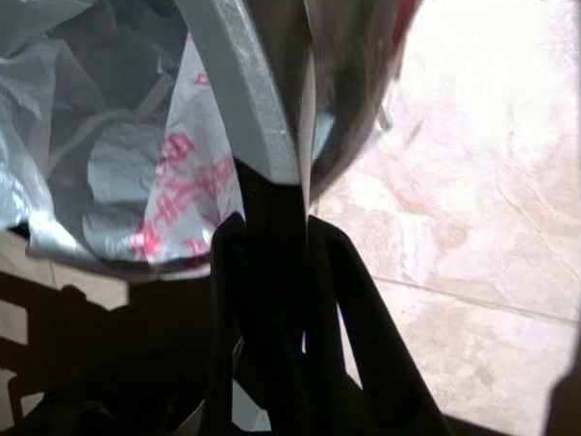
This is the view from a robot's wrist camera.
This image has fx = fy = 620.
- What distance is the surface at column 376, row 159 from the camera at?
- 532 millimeters.
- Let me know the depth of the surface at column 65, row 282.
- 697 millimeters.
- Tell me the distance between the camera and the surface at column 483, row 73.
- 480 millimeters.
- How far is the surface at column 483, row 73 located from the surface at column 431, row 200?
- 112 millimeters.
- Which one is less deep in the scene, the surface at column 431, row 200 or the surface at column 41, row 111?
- The surface at column 41, row 111.
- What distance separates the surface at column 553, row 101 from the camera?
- 476 millimeters.
